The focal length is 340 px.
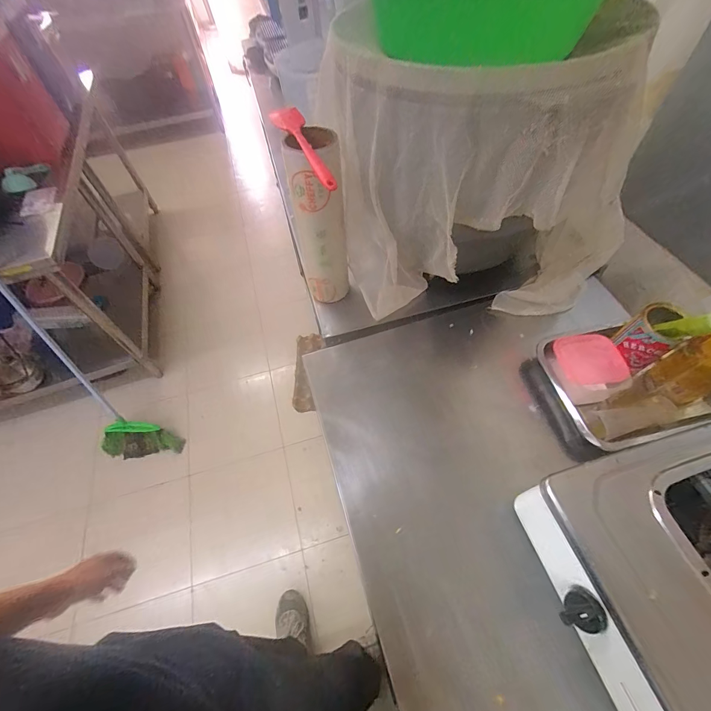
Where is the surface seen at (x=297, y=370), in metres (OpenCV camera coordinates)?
(-0.200, 0.053, 1.192)

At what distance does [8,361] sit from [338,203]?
171.0cm

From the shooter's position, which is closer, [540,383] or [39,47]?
[540,383]

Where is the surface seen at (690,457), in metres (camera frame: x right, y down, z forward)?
(0.429, 0.131, 0.440)

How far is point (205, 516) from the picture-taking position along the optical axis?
1372 millimetres

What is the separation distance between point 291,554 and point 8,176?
1.53 metres

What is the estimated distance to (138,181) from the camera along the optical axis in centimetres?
207.9

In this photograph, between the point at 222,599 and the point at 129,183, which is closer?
the point at 222,599

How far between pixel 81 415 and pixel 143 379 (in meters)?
0.29

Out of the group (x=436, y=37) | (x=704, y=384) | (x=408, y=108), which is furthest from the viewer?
(x=436, y=37)

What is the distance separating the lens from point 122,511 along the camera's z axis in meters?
1.37

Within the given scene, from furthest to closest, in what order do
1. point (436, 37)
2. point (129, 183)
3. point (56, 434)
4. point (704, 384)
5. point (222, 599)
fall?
point (129, 183), point (56, 434), point (222, 599), point (436, 37), point (704, 384)

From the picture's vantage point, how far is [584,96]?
405 millimetres

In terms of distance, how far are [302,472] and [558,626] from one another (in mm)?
1113

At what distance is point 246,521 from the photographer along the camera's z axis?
4.443 ft

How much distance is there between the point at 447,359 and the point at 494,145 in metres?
0.36

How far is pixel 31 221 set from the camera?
1060 millimetres

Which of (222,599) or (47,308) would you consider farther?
(47,308)

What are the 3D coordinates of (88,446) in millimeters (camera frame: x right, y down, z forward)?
(-1124, 385, 1445)

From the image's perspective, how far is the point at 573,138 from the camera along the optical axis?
0.42 meters

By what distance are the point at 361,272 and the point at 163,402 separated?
133.2 cm

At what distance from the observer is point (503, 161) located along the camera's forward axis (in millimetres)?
453

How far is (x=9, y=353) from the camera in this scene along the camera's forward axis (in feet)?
4.83
